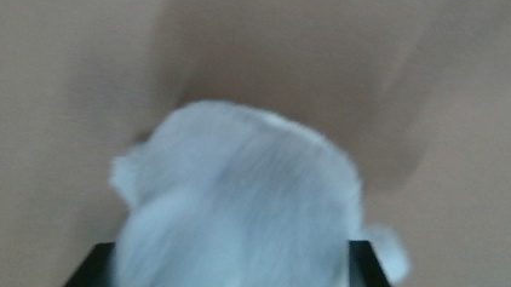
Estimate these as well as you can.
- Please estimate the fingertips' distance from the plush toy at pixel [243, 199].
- 0.032 meters
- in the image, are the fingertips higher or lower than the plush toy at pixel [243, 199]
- lower
